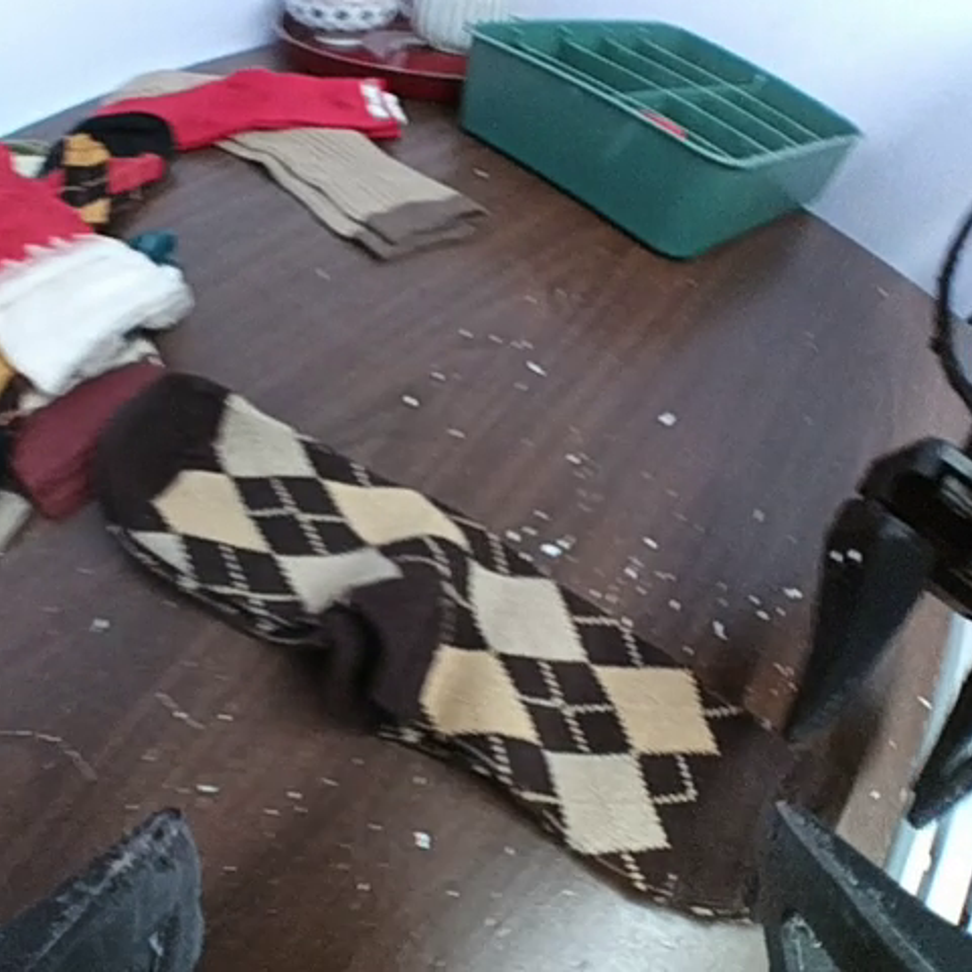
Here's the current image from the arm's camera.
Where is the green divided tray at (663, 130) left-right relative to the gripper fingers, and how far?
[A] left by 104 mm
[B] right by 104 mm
B
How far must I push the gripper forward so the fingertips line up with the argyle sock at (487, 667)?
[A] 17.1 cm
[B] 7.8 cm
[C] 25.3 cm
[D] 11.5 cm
D
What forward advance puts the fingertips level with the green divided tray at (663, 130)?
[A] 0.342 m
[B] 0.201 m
A
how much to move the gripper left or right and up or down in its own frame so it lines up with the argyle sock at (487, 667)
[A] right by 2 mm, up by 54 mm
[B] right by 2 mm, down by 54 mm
B
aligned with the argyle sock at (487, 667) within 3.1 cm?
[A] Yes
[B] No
B
